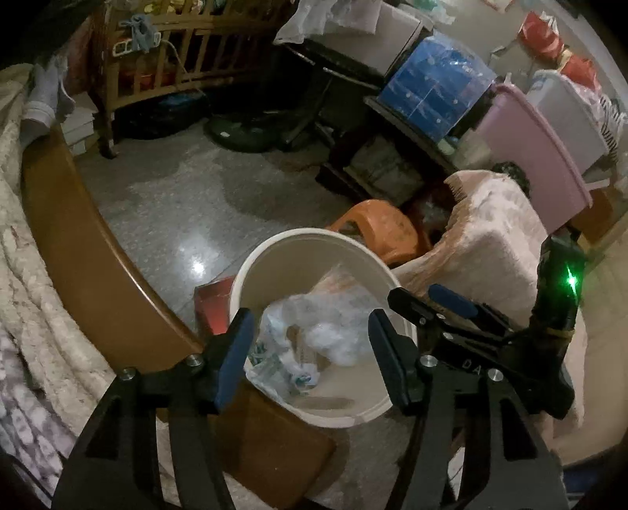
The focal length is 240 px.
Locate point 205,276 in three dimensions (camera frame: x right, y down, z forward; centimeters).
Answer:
(-28.5, 5.5, 61.3)

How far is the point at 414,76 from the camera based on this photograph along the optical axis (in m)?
0.588

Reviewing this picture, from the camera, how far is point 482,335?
5.06 inches

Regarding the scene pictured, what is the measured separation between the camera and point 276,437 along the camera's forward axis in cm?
12.2

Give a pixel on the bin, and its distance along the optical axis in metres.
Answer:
(275, 259), 0.321 metres

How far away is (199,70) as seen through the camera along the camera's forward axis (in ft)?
2.225

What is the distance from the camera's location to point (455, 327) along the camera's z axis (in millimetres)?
133

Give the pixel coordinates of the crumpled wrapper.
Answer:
[287,365]

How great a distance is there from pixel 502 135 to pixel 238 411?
3.451 ft

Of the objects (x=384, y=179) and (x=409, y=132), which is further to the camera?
(x=384, y=179)

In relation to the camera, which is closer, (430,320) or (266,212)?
(430,320)

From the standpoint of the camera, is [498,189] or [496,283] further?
[498,189]

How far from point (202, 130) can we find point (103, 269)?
102.0cm

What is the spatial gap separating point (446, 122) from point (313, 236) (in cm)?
66.0

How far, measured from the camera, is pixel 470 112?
0.656 meters

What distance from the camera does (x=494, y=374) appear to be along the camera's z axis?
0.200 feet

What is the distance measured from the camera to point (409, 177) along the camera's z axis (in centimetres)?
81.4

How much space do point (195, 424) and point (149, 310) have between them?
114 mm

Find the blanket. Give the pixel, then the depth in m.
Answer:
(491,243), 0.339 m

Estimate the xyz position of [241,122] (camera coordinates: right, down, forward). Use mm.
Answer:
(-320, -619, 962)
